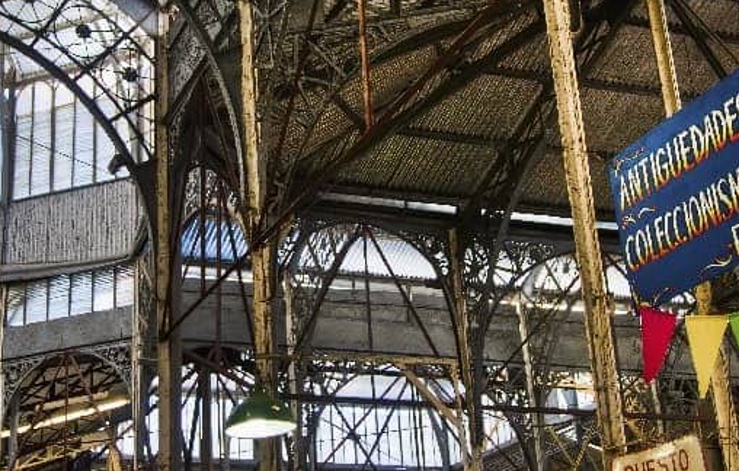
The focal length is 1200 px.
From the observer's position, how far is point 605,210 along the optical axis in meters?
23.8

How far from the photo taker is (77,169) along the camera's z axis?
108ft

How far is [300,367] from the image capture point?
22.3 m

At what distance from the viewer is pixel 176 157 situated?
771 inches

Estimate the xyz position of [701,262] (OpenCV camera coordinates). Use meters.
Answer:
(2.14, 0.17, 7.95)

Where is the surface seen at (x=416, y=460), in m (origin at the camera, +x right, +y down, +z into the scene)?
(1.45, 7.03, 38.18)

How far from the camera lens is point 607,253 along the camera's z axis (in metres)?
25.3

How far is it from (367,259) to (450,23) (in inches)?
448

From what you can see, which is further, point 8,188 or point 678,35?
point 8,188

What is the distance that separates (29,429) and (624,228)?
2921 cm

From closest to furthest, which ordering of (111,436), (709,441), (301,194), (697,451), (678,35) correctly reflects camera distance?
1. (697,451)
2. (301,194)
3. (709,441)
4. (678,35)
5. (111,436)

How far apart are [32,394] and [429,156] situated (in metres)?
18.4

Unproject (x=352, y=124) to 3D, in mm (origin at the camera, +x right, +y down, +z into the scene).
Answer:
(-277, -1801, 19433)

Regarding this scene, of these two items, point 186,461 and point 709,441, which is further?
point 186,461

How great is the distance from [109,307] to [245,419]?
2027 centimetres

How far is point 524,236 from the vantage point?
2393cm

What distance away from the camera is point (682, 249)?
8173 millimetres

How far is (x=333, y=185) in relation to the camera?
71.4 feet

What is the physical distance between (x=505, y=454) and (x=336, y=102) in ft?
65.8

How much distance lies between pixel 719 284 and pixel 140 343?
14609 millimetres

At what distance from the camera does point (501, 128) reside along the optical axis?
21.3 metres

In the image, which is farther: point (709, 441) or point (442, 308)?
point (442, 308)

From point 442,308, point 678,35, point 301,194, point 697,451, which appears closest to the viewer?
point 697,451
